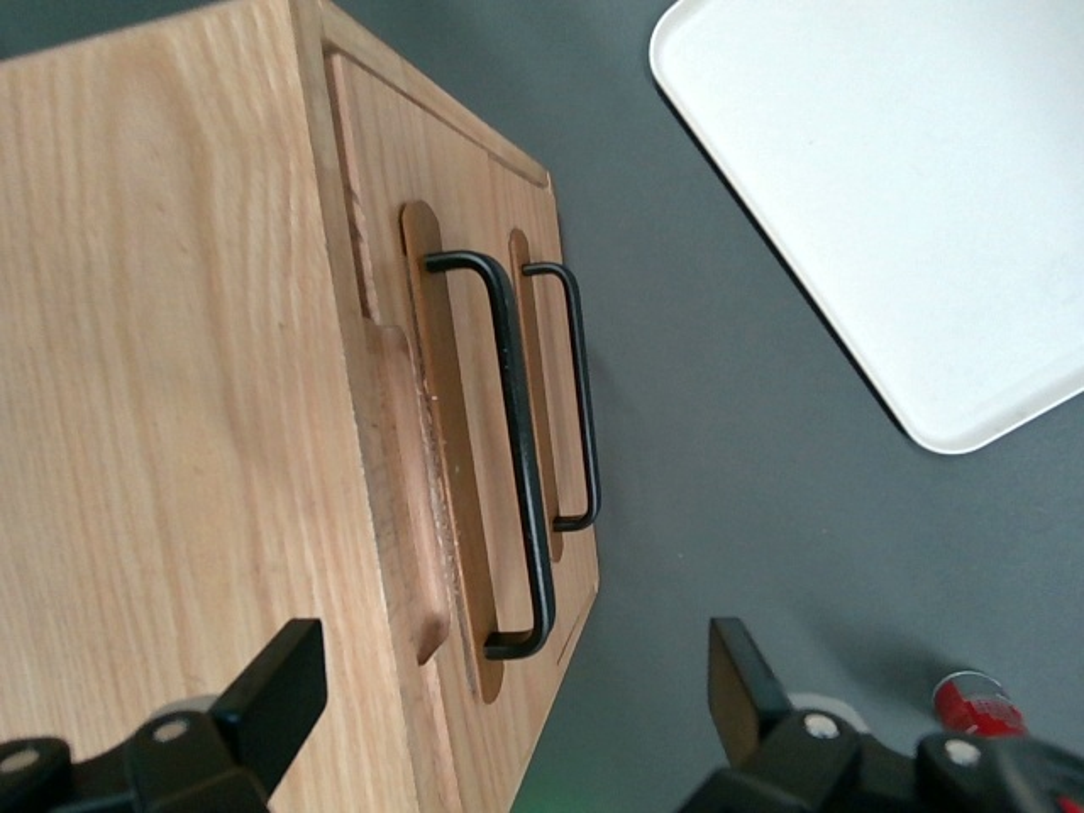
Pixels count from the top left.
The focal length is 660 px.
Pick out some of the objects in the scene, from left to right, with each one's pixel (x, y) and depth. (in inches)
wooden cabinet: [239, 398], 8.4 in
white tray: [917, 166], 17.5 in
red can: [971, 702], 18.4 in

